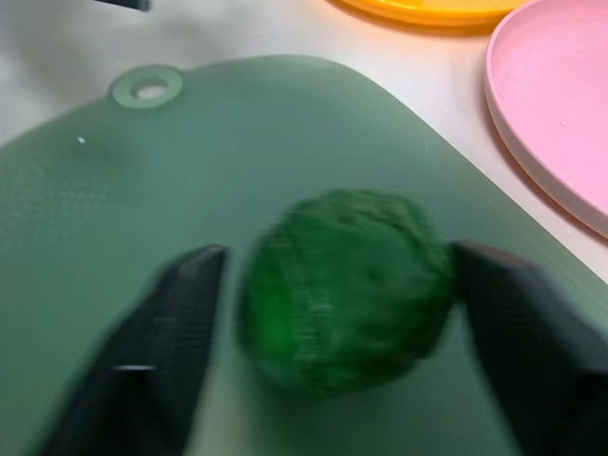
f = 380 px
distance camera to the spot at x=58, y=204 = 14.7cm
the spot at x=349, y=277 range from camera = 8.1cm
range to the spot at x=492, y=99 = 17.7cm
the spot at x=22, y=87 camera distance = 19.4cm
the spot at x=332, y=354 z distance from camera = 7.7cm
